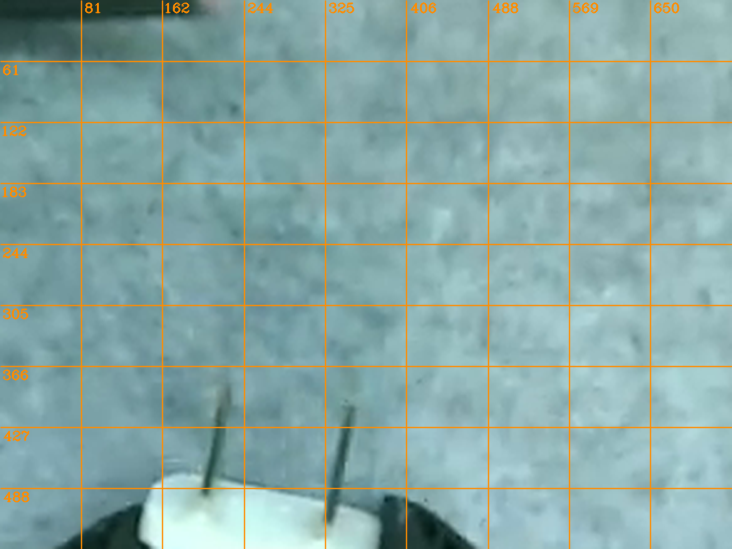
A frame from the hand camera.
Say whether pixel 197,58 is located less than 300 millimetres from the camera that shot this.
Yes
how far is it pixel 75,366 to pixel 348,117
Just about 39 millimetres.
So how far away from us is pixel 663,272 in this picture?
I'd estimate 118 millimetres.
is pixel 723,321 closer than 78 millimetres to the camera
No
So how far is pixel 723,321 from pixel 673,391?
I'd say 9 millimetres.
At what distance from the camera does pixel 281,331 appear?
Pixel 281,331 sits about 118 millimetres away.
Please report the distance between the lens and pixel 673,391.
It's roughly 120 millimetres from the lens.
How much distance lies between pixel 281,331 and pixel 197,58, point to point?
They're about 29 millimetres apart.
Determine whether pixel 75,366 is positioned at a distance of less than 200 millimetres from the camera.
Yes
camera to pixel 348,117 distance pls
114 millimetres from the camera.
